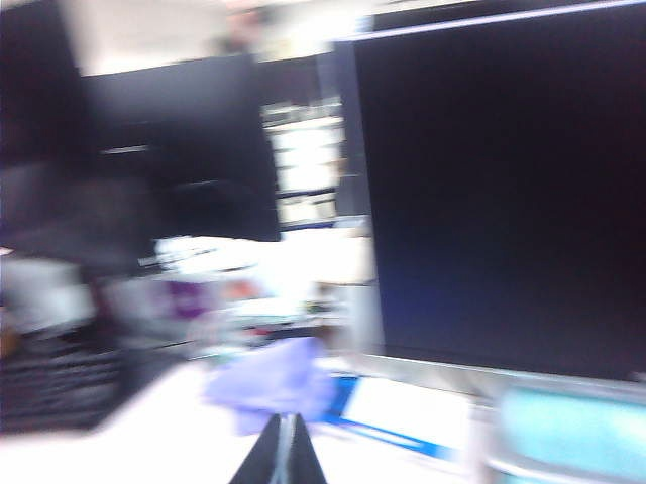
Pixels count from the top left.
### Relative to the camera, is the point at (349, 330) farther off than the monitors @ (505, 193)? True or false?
True.

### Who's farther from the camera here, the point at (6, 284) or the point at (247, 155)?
point at (6, 284)

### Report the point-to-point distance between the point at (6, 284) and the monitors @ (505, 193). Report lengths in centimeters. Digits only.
106.6

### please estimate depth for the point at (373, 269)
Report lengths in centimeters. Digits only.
46.3

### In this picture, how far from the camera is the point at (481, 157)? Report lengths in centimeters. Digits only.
39.3

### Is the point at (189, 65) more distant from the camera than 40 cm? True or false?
True.

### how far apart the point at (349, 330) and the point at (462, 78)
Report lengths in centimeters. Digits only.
44.3

